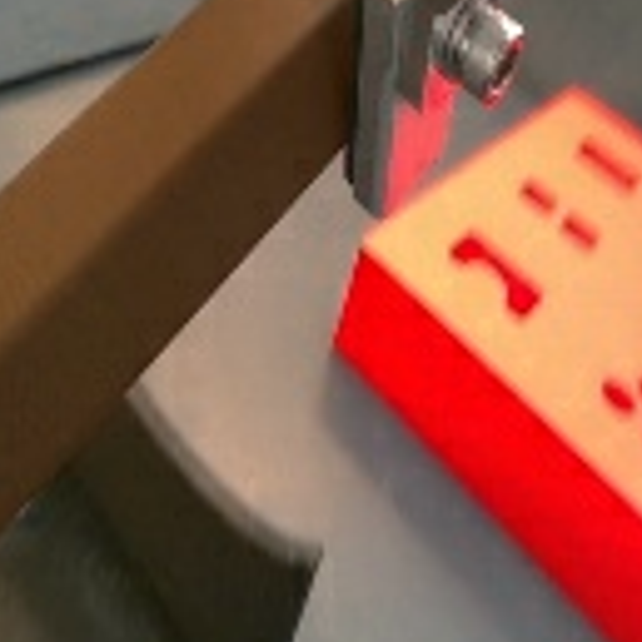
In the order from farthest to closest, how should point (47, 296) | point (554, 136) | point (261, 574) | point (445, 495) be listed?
point (554, 136) > point (445, 495) > point (261, 574) > point (47, 296)

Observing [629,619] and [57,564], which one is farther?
[629,619]

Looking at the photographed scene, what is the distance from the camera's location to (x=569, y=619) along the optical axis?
0.325 meters

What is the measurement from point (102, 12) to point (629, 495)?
0.351m

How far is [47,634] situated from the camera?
0.251m

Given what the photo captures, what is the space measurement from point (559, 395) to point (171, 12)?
0.314 metres

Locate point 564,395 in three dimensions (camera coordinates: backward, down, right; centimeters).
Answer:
(-32.2, 2.2, 9.8)

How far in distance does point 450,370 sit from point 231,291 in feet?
0.367

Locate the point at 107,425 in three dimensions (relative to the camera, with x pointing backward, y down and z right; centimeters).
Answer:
(-26.2, 2.6, -7.2)

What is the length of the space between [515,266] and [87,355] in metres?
0.282

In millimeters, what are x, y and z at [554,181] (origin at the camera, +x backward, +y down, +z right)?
(-422, -57, 126)

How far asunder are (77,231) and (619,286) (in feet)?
1.066

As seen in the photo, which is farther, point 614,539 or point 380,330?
point 380,330

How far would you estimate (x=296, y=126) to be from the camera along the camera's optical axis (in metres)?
0.129

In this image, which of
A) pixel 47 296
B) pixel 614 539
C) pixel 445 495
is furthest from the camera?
pixel 445 495

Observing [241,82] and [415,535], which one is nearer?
[241,82]

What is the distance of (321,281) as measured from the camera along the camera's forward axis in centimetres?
40.2

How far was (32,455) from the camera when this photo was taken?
11.4 cm

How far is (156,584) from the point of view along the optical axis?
26.7cm

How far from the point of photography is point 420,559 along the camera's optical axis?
320mm

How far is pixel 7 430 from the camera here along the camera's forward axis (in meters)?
0.108

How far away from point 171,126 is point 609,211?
353 mm

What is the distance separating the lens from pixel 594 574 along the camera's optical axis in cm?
31.8
